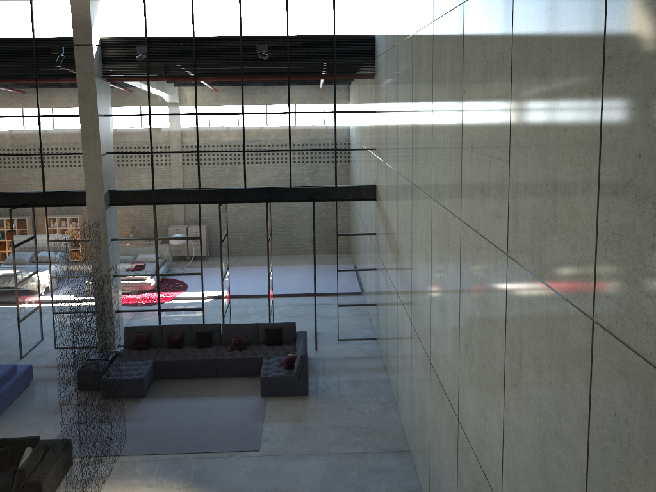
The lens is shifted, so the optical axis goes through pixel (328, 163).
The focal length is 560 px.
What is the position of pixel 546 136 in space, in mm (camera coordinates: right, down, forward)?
(1504, -186, 3865)

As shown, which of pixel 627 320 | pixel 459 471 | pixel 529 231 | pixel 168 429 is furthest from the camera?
pixel 168 429

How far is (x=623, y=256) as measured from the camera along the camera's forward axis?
2.95m

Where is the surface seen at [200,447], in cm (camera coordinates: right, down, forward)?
(-217, 484, 959)

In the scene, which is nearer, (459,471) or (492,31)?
(492,31)

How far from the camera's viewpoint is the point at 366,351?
43.4ft

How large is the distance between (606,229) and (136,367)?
10853 mm

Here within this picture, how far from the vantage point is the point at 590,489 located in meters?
3.33

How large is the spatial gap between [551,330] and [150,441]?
838 centimetres

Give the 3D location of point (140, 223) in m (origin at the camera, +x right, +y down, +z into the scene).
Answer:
(-4.45, 1.41, 13.36)

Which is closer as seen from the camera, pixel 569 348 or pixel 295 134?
pixel 569 348

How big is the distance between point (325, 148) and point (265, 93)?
1.91 metres

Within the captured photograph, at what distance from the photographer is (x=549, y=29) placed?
3796 mm

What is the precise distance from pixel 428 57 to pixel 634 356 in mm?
5250

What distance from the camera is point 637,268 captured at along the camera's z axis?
2825 millimetres

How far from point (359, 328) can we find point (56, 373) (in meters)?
6.90

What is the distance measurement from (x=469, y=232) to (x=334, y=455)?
566cm

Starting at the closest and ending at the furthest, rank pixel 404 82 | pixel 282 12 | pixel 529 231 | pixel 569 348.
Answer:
pixel 569 348 < pixel 529 231 < pixel 404 82 < pixel 282 12

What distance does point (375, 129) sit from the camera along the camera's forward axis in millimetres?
13318

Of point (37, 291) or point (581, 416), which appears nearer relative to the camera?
point (581, 416)

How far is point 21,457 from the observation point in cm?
854

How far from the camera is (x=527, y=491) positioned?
4.32 metres

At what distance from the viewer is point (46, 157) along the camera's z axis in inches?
516
